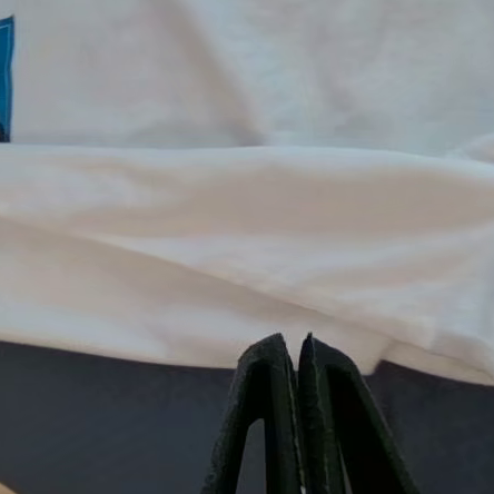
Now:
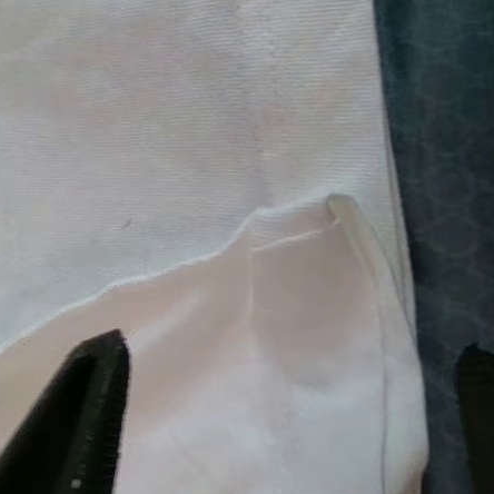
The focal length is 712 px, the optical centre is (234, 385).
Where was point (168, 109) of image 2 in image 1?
out of view
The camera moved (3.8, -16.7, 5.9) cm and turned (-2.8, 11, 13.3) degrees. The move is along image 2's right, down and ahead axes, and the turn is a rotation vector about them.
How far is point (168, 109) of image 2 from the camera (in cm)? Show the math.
In image 1: out of view, so can't triangulate
Depth by eye ≈ 17.0 cm
